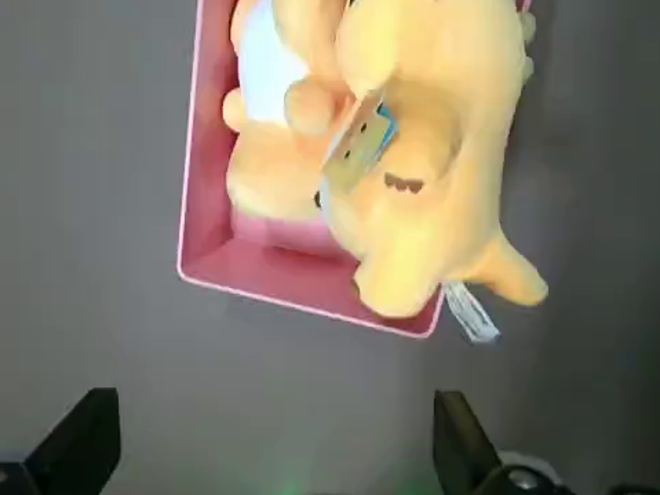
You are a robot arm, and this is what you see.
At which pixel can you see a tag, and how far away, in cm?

(360,149), 31.7 centimeters

